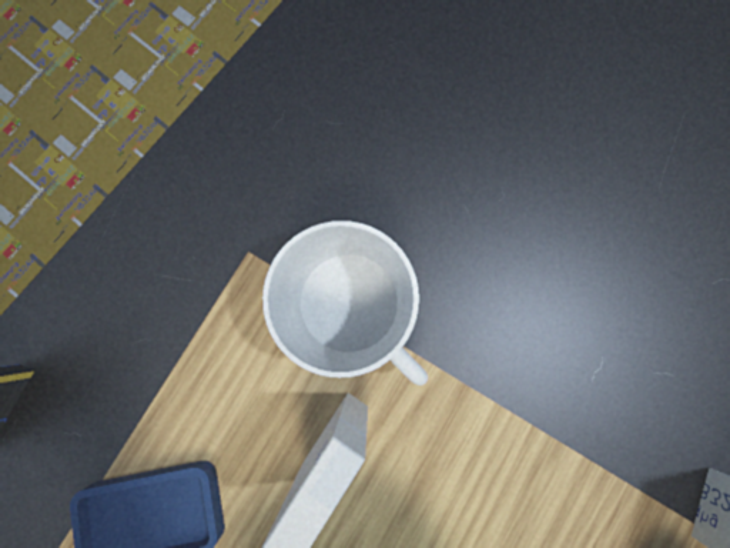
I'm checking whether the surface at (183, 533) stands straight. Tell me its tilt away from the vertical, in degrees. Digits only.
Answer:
90
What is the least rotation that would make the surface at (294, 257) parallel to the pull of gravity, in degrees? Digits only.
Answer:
2
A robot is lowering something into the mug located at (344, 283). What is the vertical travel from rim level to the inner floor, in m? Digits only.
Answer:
0.074
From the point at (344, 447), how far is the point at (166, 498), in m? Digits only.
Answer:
0.181
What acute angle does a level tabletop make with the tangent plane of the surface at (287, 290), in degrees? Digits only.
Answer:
86
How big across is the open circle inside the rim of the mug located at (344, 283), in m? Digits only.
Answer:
0.082
